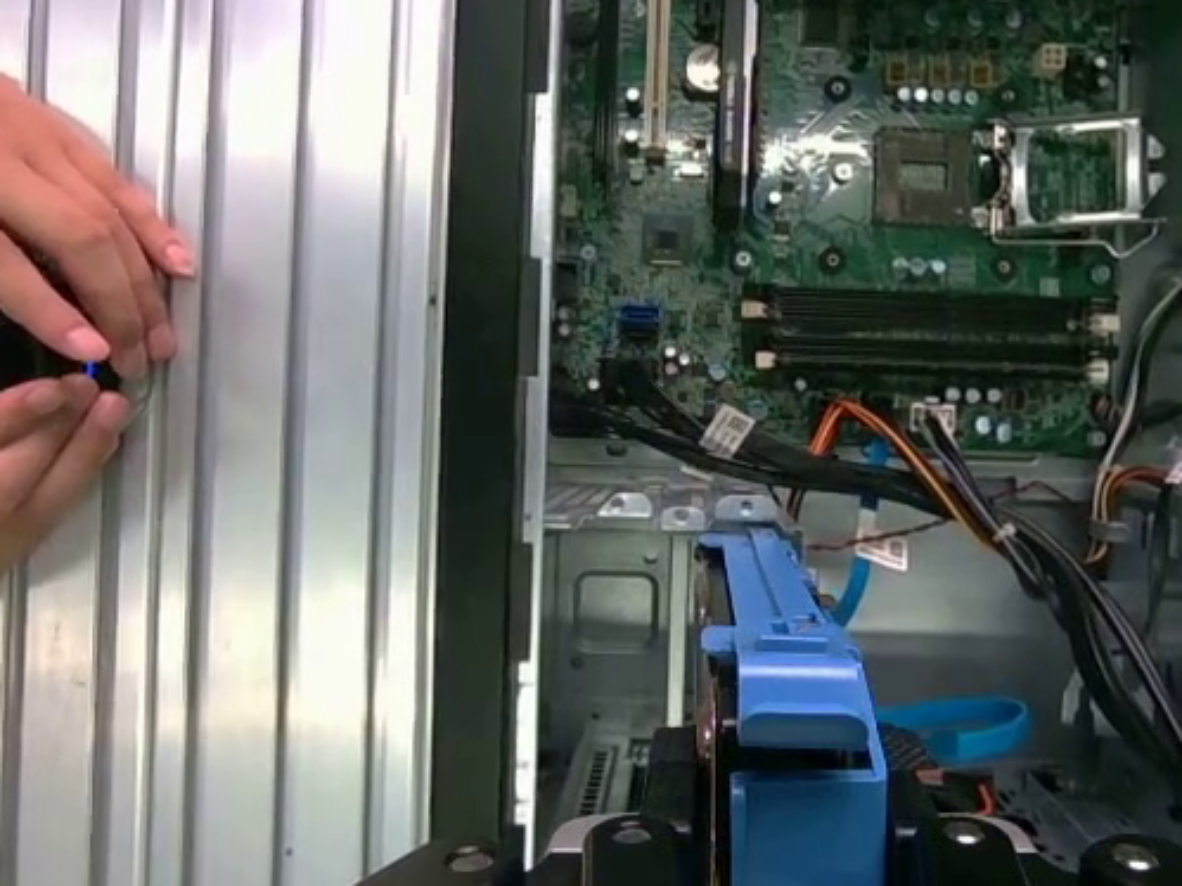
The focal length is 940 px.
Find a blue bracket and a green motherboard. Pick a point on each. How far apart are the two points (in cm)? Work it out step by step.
Blue bracket: at (811, 775), depth ≈ 12.5 cm
Green motherboard: at (927, 24), depth ≈ 41.1 cm
Gap across the image ≈ 23.1 cm
Depth gap = 41.1 − 12.5 = 28.6 cm
Straight-line distance = √(gap across the image² + depth gap²) = √(23.1² + 28.6²) = 36.8 cm
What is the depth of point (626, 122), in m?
0.402
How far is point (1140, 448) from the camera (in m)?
0.423
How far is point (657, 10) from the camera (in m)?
0.394
